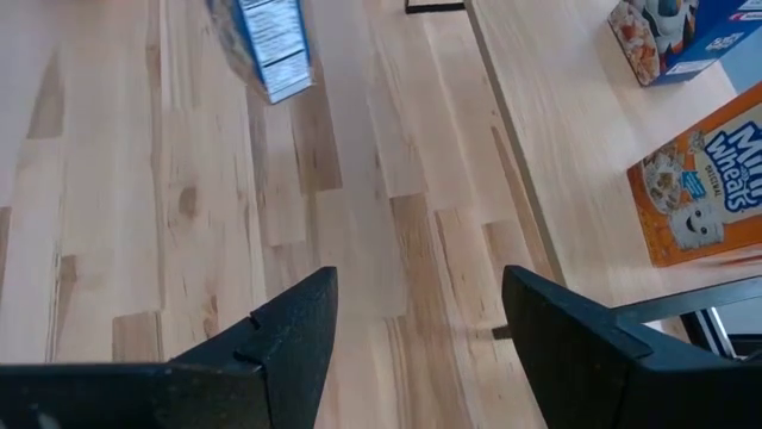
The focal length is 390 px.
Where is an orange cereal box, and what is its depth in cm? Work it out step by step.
Pixel: (697, 179)
Edge pixels: (693, 127), (726, 250)
Size in pixels = sqrt((726 - 693)**2 + (250 - 127)**2) = 127 px
True size ~ 7.0 cm
Depth = focal length * true size / size in pixels = 390 * 7.0 / 127 = 21.5 cm
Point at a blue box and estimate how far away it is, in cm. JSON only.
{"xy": [675, 33], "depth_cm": 26.3}
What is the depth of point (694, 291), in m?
0.218
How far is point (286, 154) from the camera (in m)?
0.409
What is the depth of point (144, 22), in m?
0.443
